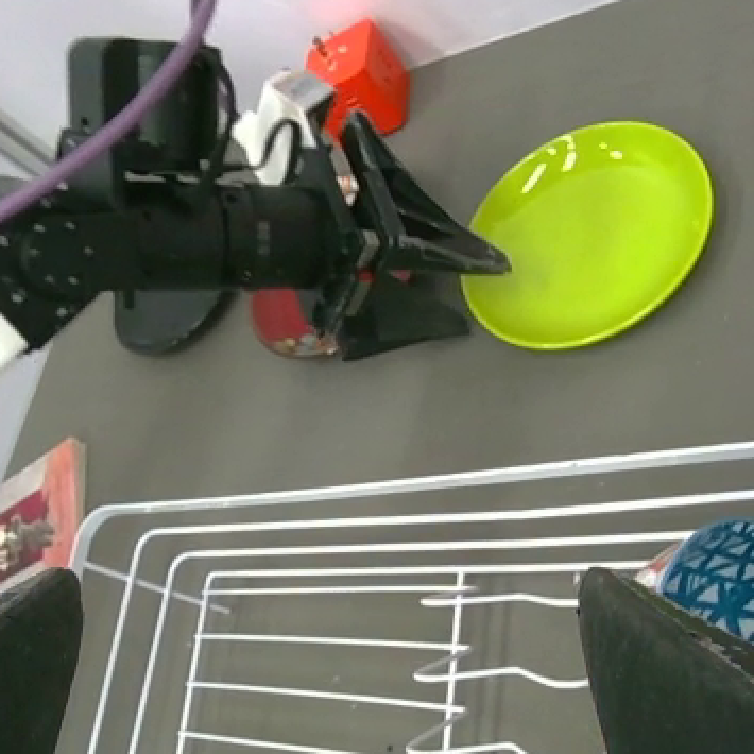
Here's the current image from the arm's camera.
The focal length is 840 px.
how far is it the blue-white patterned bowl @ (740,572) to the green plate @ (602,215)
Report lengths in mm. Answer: 259
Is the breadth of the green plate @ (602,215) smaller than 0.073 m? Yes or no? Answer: no
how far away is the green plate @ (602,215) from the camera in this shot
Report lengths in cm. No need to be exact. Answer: 50
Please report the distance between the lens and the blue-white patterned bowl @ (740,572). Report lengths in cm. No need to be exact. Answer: 32
